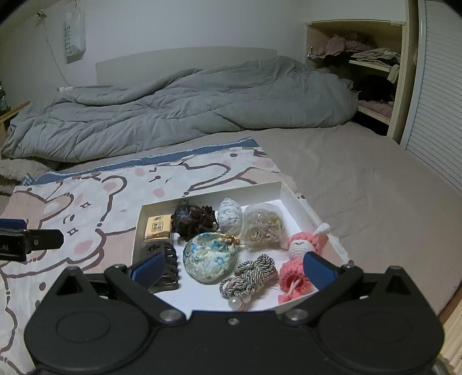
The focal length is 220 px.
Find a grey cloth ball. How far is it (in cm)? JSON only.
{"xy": [229, 215], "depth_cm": 39.6}
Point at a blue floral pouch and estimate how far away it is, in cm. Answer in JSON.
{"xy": [209, 256], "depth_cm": 33.2}
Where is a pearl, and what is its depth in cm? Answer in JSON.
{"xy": [251, 277], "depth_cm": 29.4}
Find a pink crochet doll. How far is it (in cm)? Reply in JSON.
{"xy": [299, 250], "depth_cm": 31.4}
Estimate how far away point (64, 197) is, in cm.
50.5
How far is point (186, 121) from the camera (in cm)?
80.7
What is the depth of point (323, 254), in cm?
33.3
